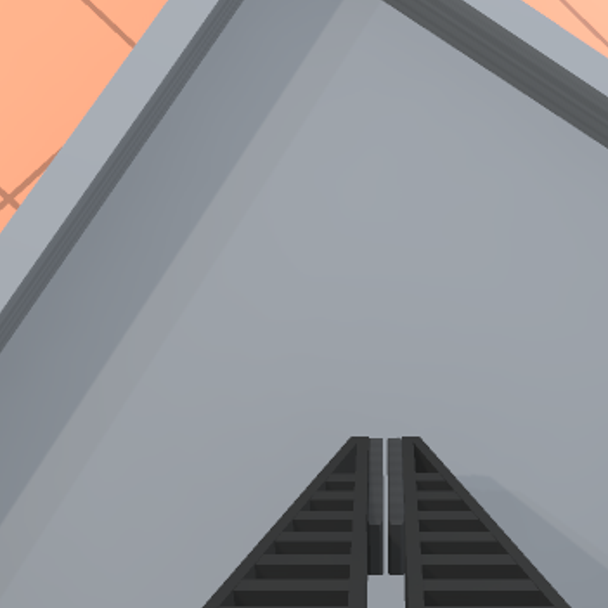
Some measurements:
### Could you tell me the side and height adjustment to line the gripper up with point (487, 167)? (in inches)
Right by 0.8 inches, then up by 1.6 inches

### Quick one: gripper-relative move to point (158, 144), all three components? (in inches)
Left by 1.7 inches, then up by 1.9 inches, then forward by 1.4 inches

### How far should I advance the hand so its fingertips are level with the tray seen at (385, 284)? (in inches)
1.2 inches

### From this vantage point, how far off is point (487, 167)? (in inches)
6.6 inches

